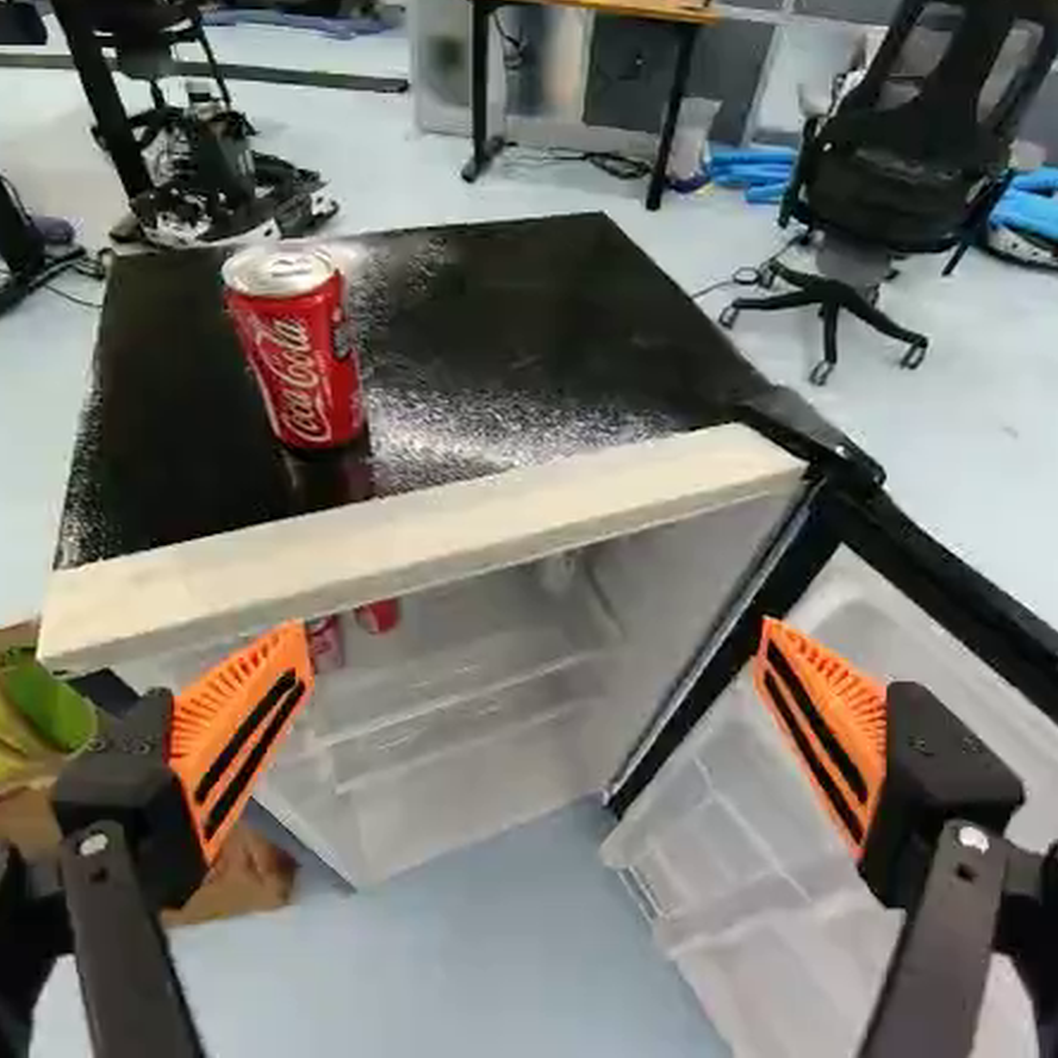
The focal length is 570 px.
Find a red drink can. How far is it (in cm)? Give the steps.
Pixel: (296, 353)
Edge pixels: (278, 245), (310, 450)
Size in the image = sqrt((310 - 278)^2 + (450 - 245)^2) = 207 px
Physical size ≈ 11.4 cm
Depth = focal length * physical size / size in the image = 570 * 11.4 / 207 = 31.4 cm
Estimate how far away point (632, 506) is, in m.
0.337
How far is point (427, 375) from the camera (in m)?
0.408
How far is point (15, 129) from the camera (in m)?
2.709
